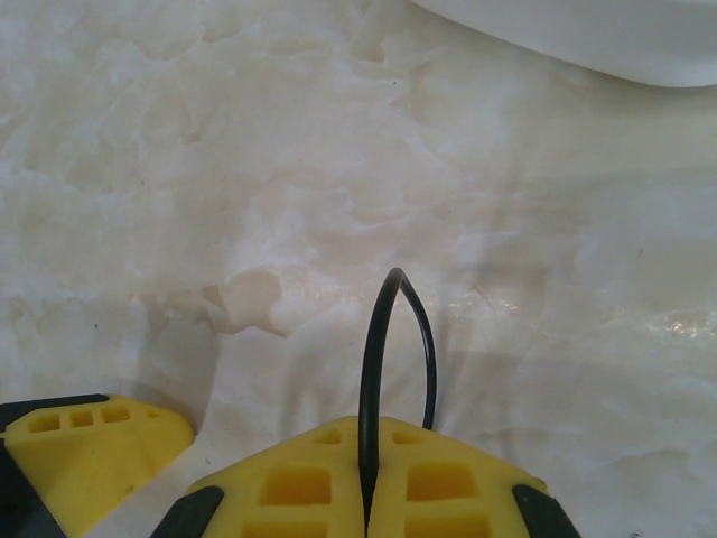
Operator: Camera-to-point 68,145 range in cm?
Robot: 22.4 centimeters
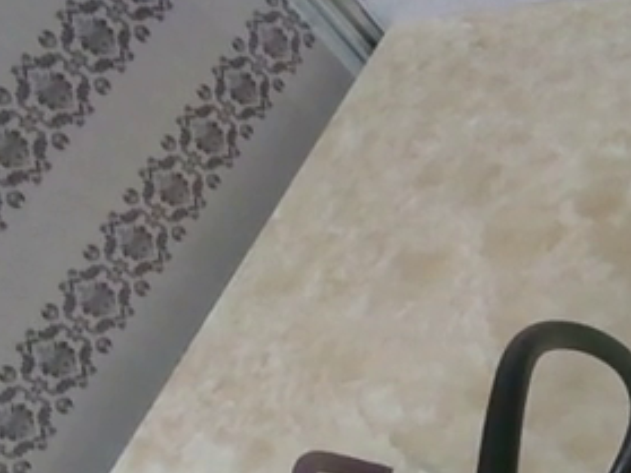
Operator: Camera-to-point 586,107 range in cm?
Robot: 63.3 centimeters
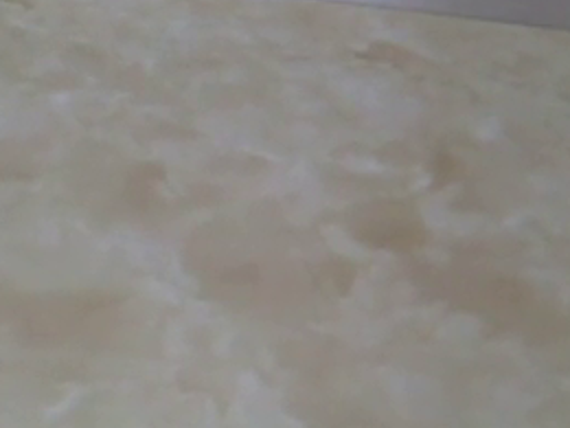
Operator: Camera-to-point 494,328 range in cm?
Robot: 34.9 centimeters
